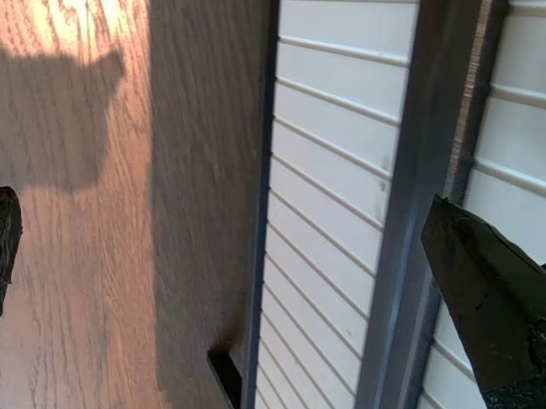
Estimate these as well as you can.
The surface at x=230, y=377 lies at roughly 48.0 centimetres from the camera.
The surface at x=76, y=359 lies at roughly 44.9 centimetres from the camera.
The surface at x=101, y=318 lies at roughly 44.5 centimetres from the camera.
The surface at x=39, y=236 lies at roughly 39.7 centimetres from the camera.
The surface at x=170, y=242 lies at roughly 44.6 centimetres from the camera.
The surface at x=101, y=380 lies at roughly 46.7 centimetres from the camera.
